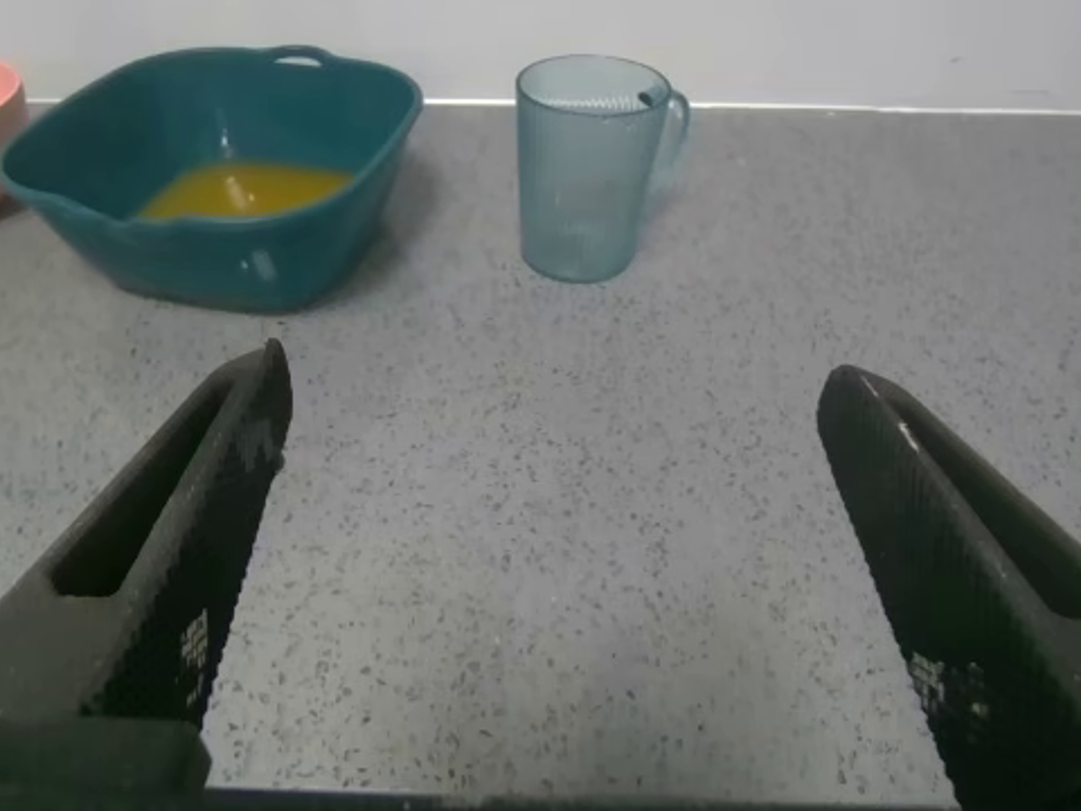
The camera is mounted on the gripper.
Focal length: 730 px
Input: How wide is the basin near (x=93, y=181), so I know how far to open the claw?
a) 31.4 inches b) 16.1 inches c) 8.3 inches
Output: c
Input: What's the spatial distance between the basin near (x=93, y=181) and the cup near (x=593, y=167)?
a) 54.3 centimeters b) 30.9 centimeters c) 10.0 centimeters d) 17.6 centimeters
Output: b
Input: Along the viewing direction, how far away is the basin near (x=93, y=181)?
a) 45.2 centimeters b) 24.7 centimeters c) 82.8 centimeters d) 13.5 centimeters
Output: a
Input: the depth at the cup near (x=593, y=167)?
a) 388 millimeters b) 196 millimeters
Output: a
